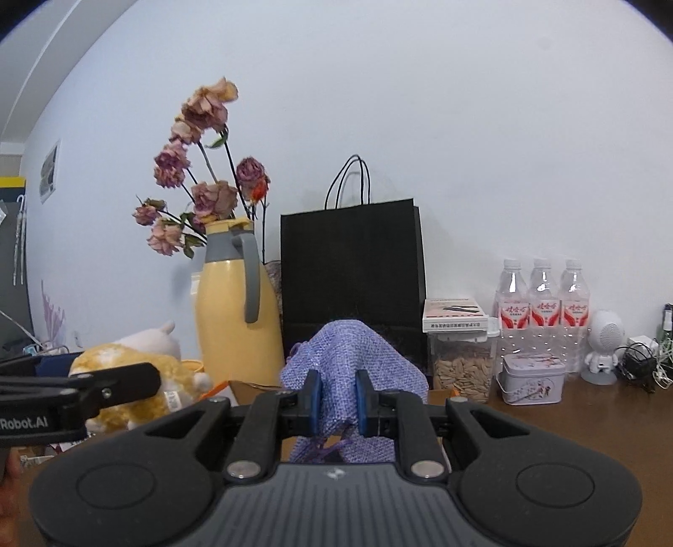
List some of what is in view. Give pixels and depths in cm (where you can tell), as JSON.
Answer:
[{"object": "purple woven pouch", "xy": [351, 358], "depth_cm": 14.8}, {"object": "brown worktop", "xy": [568, 415], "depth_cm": 35.7}, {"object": "cardboard box", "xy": [248, 389]}]

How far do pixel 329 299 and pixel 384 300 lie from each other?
0.098m

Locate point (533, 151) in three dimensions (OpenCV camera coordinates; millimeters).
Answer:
(380, -294, 463)

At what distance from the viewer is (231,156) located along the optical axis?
27.23 inches

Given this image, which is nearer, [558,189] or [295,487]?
[295,487]

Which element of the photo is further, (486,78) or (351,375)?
(486,78)

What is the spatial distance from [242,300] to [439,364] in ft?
1.051

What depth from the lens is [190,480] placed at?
1.89 inches

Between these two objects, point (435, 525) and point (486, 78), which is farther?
point (486, 78)

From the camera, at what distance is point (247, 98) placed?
2.142ft

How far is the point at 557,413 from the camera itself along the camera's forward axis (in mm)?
371

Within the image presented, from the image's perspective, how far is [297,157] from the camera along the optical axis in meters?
0.635

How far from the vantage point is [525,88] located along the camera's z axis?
17.14 inches

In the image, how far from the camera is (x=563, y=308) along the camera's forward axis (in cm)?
45.3

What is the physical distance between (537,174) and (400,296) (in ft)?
1.208

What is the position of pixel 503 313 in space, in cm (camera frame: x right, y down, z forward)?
(29.2, 1.7, 49.4)

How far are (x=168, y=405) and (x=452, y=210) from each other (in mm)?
556

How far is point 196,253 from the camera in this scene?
2.567 ft
